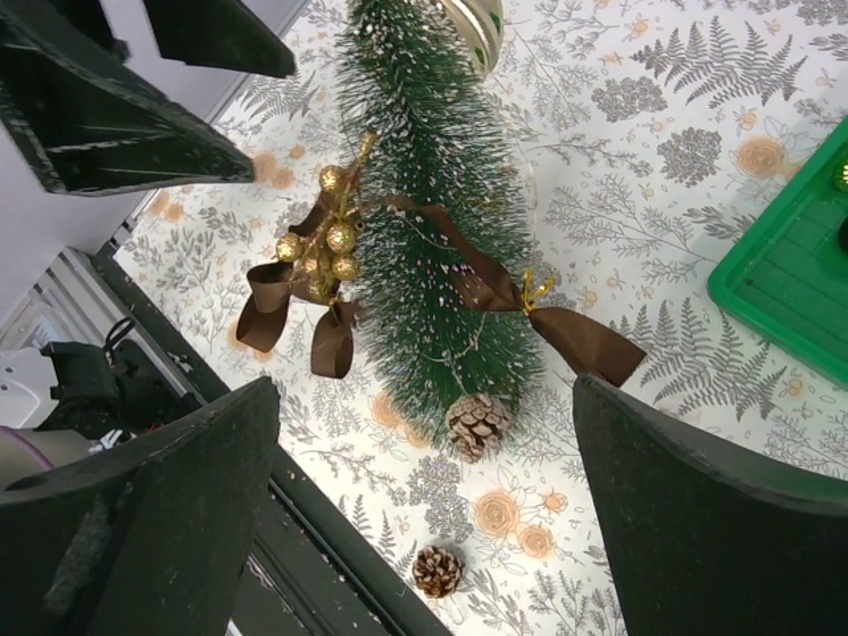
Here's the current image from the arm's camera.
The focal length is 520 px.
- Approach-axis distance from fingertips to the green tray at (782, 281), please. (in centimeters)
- approx. 23.4 cm
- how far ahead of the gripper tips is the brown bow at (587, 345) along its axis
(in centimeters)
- approx. 5.1 cm
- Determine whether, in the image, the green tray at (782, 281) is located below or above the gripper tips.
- above
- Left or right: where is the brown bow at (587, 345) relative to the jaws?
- right
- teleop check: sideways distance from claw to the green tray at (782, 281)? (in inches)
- right by 12.2 in
